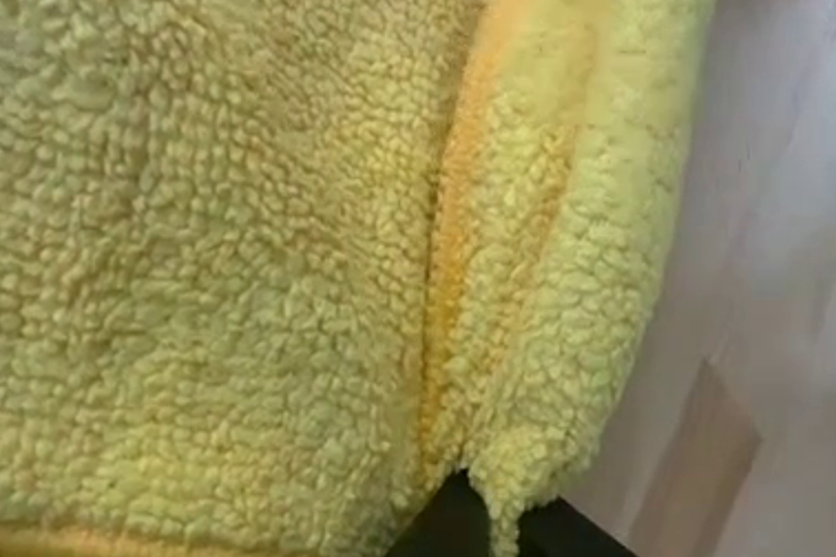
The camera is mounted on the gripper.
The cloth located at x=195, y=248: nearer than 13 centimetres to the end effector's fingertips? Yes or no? yes
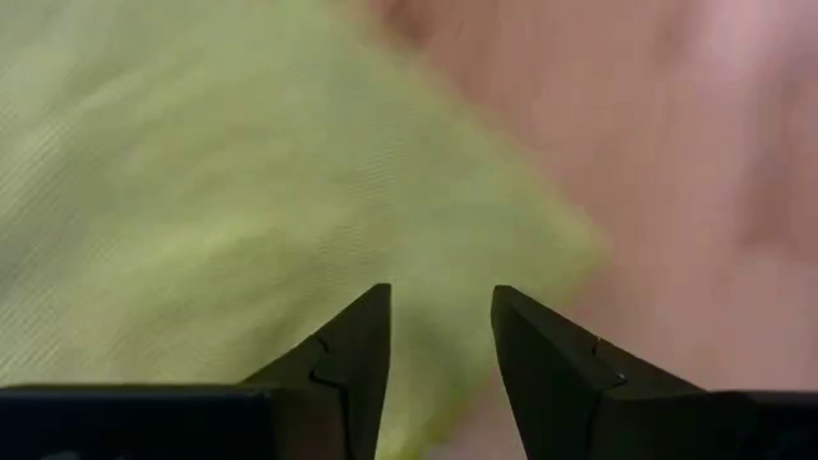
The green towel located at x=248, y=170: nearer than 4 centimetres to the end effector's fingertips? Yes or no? no
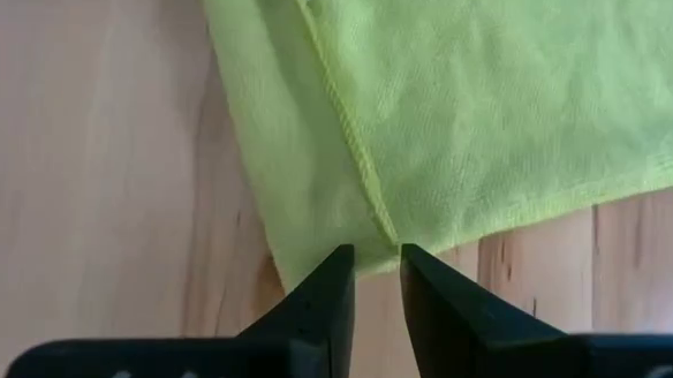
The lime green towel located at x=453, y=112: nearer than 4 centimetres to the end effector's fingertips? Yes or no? no
